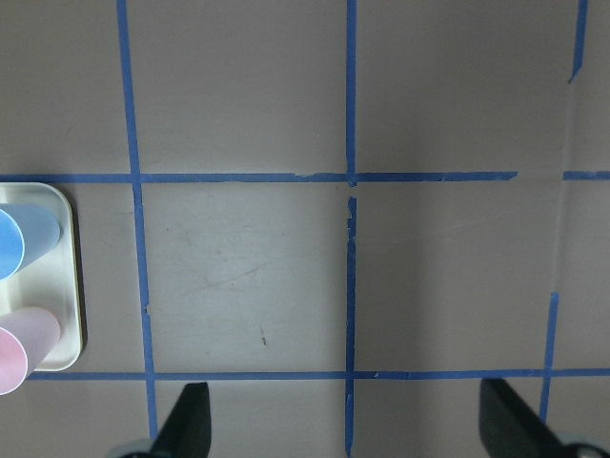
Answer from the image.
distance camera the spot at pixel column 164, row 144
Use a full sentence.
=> The spot at pixel column 164, row 144 sits 48.4 cm from the camera.
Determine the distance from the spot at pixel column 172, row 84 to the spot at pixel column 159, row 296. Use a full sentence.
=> The spot at pixel column 172, row 84 and the spot at pixel column 159, row 296 sit about 23.8 cm from each other.
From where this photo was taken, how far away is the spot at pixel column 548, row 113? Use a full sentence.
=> Looking through the camera, the spot at pixel column 548, row 113 is about 48.3 cm away.
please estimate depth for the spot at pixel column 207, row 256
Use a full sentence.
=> The distance from the camera to the spot at pixel column 207, row 256 is 50.7 cm.
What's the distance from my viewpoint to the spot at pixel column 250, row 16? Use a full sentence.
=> The distance from the camera to the spot at pixel column 250, row 16 is 46.2 cm.
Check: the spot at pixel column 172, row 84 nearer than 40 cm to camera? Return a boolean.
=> False
